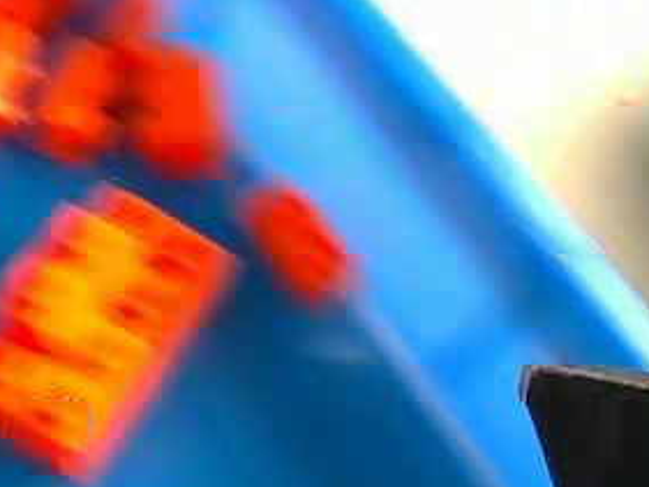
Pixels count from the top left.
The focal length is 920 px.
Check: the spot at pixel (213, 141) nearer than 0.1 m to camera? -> No
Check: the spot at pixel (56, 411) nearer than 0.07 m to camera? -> No
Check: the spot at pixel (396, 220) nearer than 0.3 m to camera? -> Yes
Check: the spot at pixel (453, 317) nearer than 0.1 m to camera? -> No
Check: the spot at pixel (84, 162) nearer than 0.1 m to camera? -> No
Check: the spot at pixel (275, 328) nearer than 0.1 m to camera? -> No
